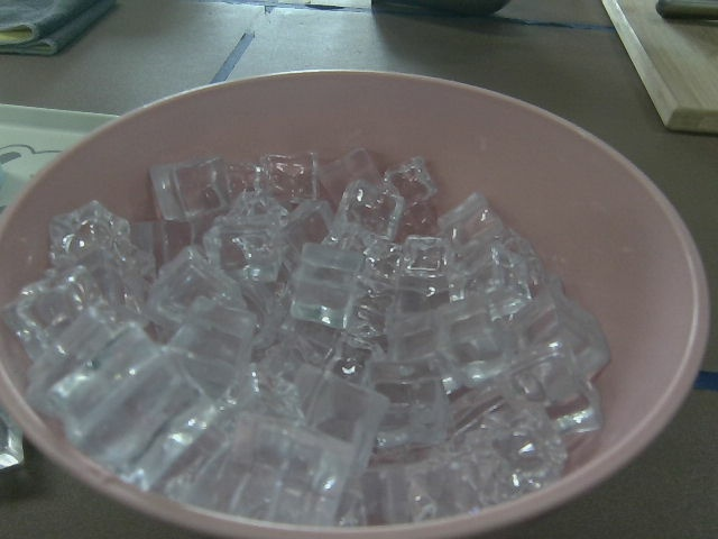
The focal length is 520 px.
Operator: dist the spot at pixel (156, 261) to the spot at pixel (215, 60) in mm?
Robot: About 320 mm.
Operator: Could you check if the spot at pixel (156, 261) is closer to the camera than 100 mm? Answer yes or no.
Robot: No.
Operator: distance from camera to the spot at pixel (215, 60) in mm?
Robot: About 444 mm.
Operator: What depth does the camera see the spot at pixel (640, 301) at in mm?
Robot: About 162 mm.
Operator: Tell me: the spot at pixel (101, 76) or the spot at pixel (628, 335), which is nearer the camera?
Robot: The spot at pixel (628, 335).
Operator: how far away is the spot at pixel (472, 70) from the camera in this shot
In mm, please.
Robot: About 438 mm.
